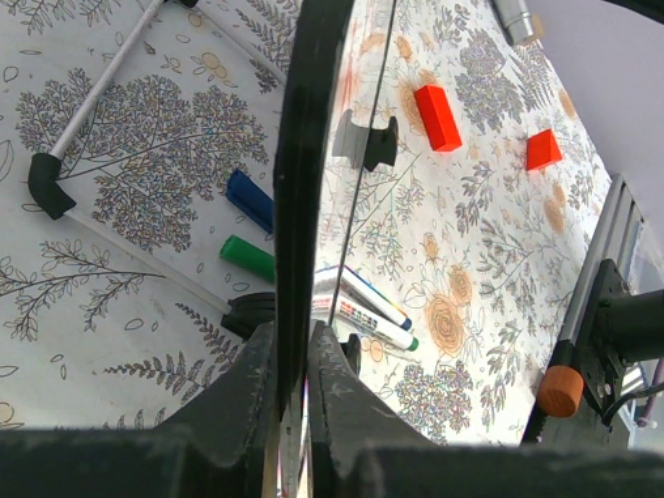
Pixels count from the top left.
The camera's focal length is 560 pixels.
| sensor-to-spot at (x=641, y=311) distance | 20.9 in |
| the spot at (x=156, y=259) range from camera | 9.1 in |
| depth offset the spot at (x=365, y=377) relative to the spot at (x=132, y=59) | 1.9 in |
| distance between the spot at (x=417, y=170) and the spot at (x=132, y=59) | 8.8 in |
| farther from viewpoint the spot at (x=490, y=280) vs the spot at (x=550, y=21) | The spot at (x=550, y=21) |
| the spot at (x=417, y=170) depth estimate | 16.5 in |
